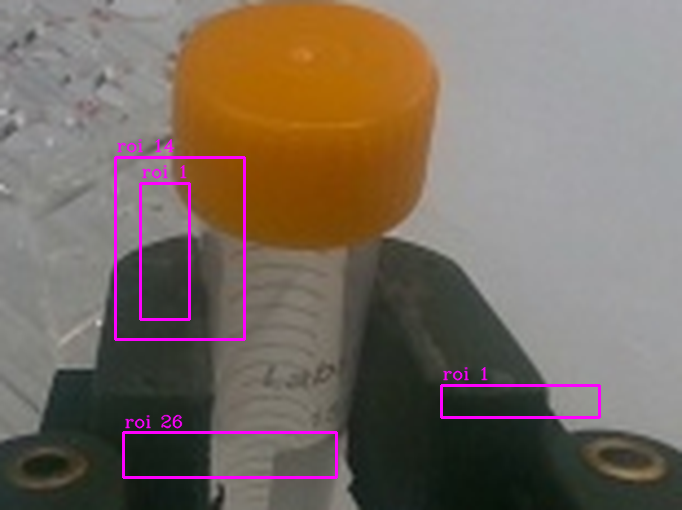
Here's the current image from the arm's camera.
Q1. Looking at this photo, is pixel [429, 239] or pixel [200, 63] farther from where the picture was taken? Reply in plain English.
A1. Depth comparison of pixel [429, 239] and pixel [200, 63]: the farther is pixel [429, 239].

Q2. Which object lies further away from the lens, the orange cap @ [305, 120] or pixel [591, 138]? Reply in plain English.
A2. In this photo, of the orange cap @ [305, 120] and pixel [591, 138], the more distant one is pixel [591, 138].

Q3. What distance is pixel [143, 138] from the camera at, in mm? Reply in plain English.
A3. From the look of it, pixel [143, 138] is 182 millimeters from the camera.

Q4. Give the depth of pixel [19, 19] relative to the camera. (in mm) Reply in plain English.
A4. The z-distance from the camera to pixel [19, 19] is 212 millimeters.

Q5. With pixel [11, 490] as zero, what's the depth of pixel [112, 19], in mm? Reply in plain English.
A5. Pixel [112, 19] is more remote from the camera than pixel [11, 490] by 147 millimeters.

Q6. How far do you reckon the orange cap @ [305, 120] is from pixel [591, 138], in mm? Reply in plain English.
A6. The distance of the orange cap @ [305, 120] from pixel [591, 138] is about 263 millimeters.

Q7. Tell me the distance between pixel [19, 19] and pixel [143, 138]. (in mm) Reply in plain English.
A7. The Euclidean distance from pixel [19, 19] to pixel [143, 138] measures 55 millimeters.

